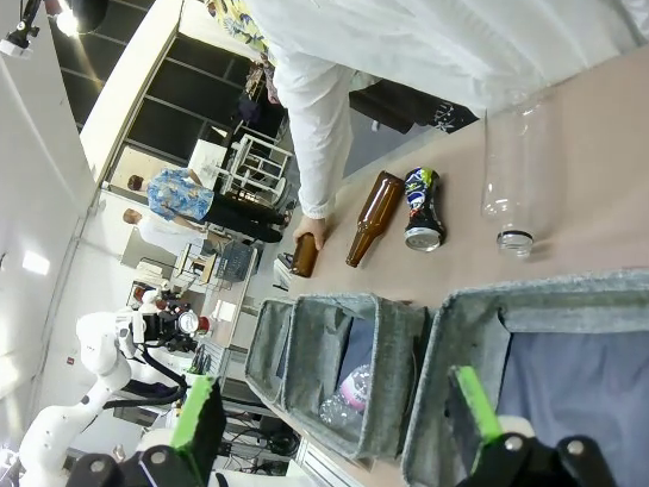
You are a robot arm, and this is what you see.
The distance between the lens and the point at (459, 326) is 46 centimetres.
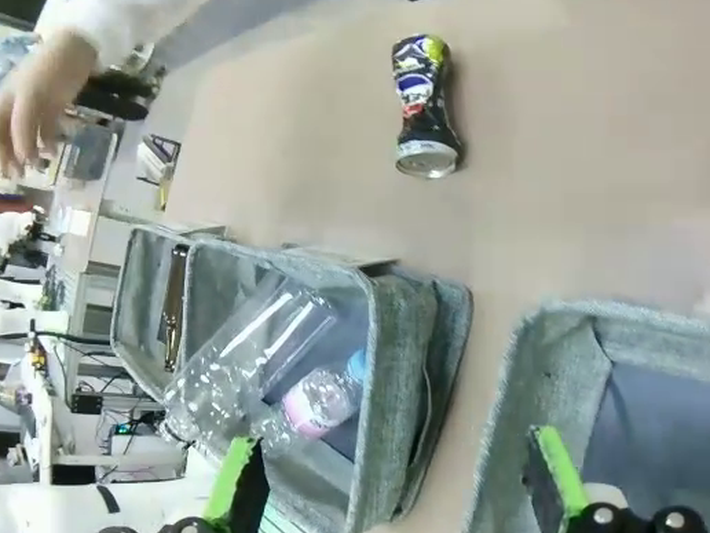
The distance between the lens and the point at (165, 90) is 362 centimetres.
